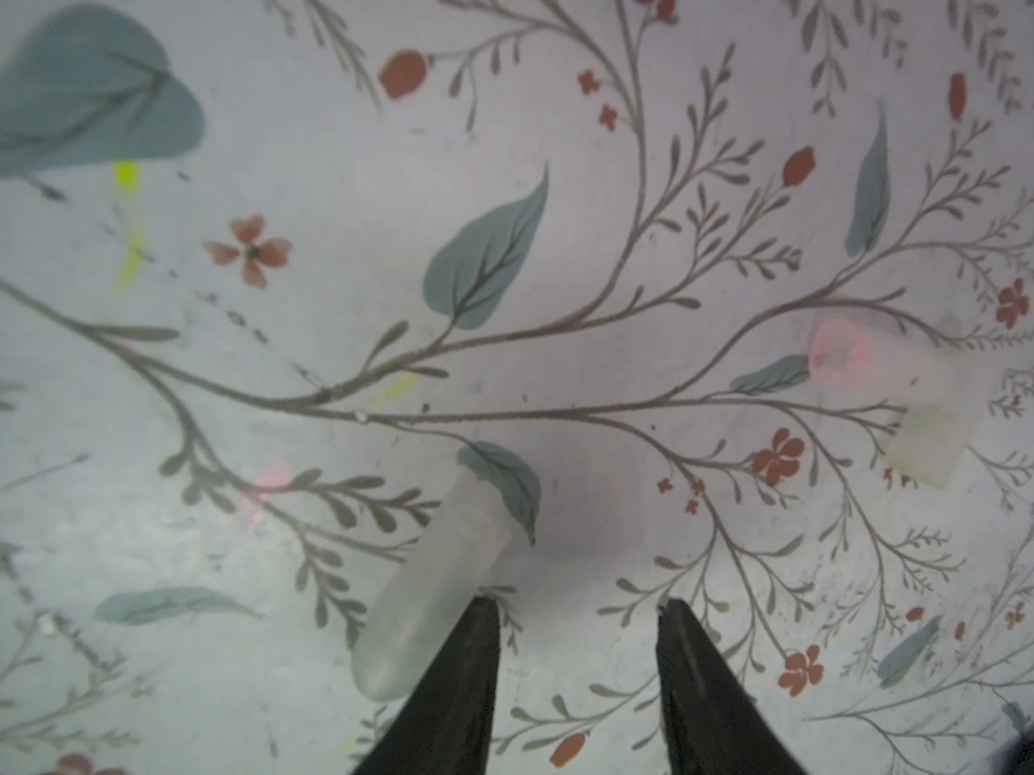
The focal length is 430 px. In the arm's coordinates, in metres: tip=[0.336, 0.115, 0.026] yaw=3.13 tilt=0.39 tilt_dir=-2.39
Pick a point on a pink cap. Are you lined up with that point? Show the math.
Pink cap: pixel (860, 352)
Going straight down, the gripper lands at: (560, 586)
Error right in the image ≈ 0.077 m
Error up in the image ≈ 0.052 m
Image right, in the arm's axes = (cos(yaw), sin(yaw)) = (cos(3.13), sin(3.13)) = (-1.000, 0.012)
Image up, in the arm's axes = (-sin(yaw), cos(yaw)) = (-0.012, -1.000)
Move = error right × image right + error up × image up = 0.077 × (-1.000, 0.012) + 0.052 × (-0.012, -1.000) = (-0.078, -0.051) m
New position = tip + move = (0.336, 0.115) + (-0.078, -0.051) = (0.258, 0.064) m
Length of the move = √((-0.078)² + (-0.051)²) = 0.093 m
Lined up (within 0.02 m)? 0.093 ≥ 0.02, so no
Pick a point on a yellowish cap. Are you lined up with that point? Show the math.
Yellowish cap: pixel (927, 446)
Going straight down, the gripper lands at: (560, 586)
Error right in the image ≈ 0.115 m
Error up in the image ≈ 0.022 m
Image right, in the arm's axes = (cos(yaw), sin(yaw)) = (cos(3.13), sin(3.13)) = (-1.000, 0.012)
Image up, in the arm's axes = (-sin(yaw), cos(yaw)) = (-0.012, -1.000)
Move = error right × image right + error up × image up = 0.115 × (-1.000, 0.012) + 0.022 × (-0.012, -1.000) = (-0.115, -0.021) m
New position = tip + move = (0.336, 0.115) + (-0.115, -0.021) = (0.221, 0.094) m
Length of the move = √((-0.115)² + (-0.021)²) = 0.117 m
Lined up (within 0.02 m)? 0.117 ≥ 0.02, so no
